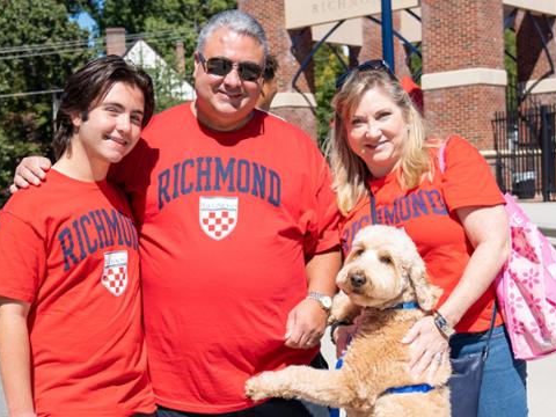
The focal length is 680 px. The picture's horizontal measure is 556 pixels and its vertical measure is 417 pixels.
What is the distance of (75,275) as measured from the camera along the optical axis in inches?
95.0

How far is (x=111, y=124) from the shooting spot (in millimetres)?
2515

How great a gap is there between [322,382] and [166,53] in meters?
45.6

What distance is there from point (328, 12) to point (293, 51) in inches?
106

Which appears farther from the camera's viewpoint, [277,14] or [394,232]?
[277,14]

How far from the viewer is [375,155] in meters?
2.91

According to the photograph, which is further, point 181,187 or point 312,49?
point 312,49

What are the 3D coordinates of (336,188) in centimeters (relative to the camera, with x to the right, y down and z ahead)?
(26, -9, 304)

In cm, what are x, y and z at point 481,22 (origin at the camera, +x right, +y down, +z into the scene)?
(582, -533, 1966)

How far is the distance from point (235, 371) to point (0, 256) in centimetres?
99

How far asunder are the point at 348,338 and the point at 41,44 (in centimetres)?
3831

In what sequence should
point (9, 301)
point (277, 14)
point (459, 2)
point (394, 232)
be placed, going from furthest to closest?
point (277, 14)
point (459, 2)
point (394, 232)
point (9, 301)

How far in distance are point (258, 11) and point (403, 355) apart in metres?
22.9

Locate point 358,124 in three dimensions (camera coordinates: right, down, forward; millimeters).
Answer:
(343, -358, 2908)

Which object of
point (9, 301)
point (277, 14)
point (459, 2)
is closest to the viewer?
point (9, 301)

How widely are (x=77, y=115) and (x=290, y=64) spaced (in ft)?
73.2

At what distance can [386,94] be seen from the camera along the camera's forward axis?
2.88 m

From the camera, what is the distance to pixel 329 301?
2821mm

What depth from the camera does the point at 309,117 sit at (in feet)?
82.5

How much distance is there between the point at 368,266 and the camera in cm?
264

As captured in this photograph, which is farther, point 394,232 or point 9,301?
point 394,232

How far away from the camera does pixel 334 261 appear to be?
9.59 ft

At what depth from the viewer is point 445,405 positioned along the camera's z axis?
8.88ft
